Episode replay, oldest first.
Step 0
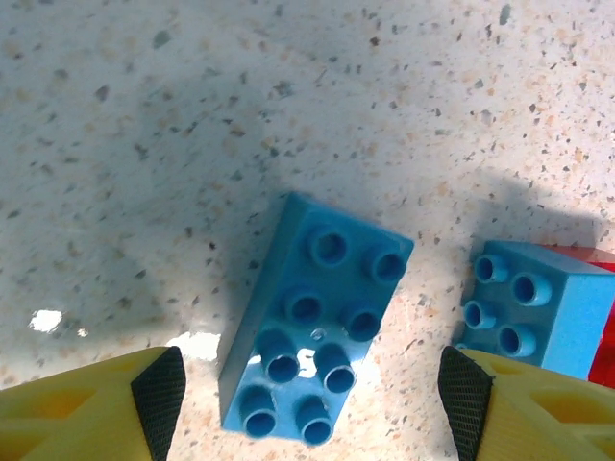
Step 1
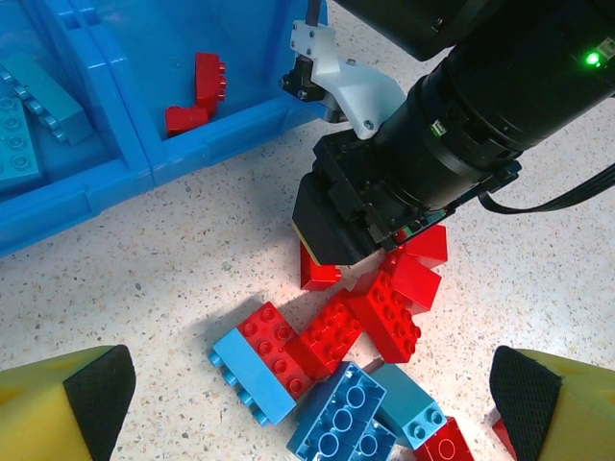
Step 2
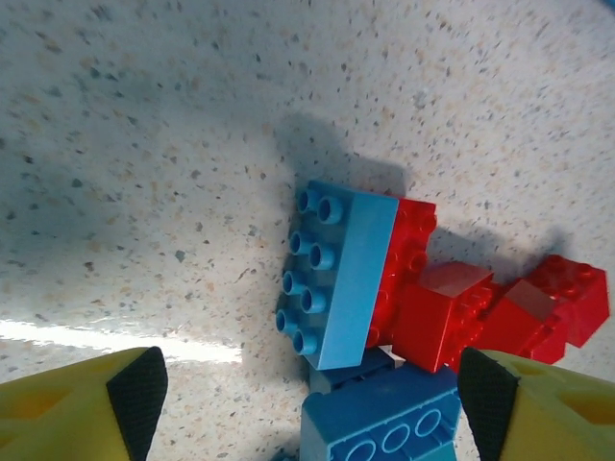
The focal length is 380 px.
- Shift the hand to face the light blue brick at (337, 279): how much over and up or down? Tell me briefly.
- Approximately 0.8 centimeters right and 0.2 centimeters up.
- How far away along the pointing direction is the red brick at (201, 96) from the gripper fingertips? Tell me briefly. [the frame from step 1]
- 24.9 centimeters forward.
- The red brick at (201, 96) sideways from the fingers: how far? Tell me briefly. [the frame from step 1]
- Maybe 9.2 centimeters left.
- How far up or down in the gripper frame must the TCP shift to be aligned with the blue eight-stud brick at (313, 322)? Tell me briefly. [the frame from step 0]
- Estimate: 0.8 centimeters up.
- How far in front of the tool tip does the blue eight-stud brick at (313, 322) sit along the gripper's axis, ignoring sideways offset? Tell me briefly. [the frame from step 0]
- Approx. 0.8 centimeters.
